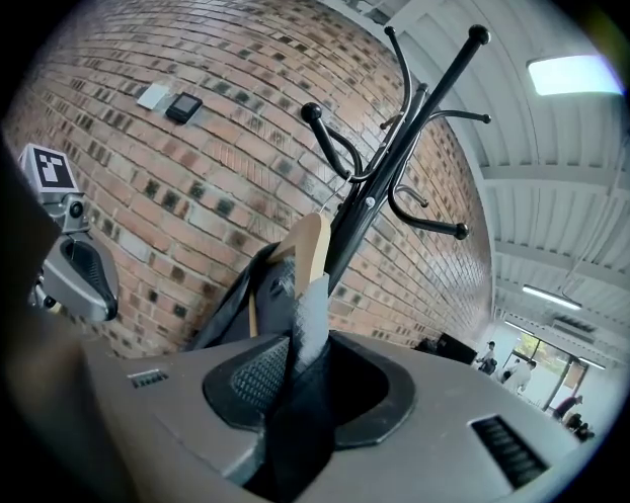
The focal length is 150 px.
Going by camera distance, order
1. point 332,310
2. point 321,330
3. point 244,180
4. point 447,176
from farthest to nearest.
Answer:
1. point 447,176
2. point 332,310
3. point 244,180
4. point 321,330

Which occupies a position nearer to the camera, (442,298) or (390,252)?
(390,252)

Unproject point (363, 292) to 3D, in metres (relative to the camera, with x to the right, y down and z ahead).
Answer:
(0.212, 0.184, 0.654)

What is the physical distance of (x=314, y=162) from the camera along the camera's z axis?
46.7 centimetres

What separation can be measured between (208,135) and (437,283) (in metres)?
1.473

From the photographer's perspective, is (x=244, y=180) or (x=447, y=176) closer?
(x=244, y=180)

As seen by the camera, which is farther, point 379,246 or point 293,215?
point 379,246

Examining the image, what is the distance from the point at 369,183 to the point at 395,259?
0.617m

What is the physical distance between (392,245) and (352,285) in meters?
0.273

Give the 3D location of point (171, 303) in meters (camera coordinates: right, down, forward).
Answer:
(-0.466, 0.174, 0.378)

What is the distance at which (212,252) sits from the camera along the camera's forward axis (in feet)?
1.339

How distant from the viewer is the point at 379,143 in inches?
21.56

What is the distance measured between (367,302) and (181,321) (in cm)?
74.4

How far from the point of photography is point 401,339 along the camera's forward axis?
0.887 metres

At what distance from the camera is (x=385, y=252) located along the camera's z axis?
66.8 centimetres

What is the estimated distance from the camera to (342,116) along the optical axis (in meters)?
0.468

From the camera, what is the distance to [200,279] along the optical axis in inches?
16.00

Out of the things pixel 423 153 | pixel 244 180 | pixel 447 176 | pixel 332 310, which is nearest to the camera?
pixel 244 180

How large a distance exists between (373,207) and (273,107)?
50.1 cm

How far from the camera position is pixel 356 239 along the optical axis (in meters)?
0.205

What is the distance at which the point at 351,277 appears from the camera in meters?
0.615

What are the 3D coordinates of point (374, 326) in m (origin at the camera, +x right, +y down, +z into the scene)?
(0.309, 0.391, 0.734)

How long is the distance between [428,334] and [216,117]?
1.883 meters
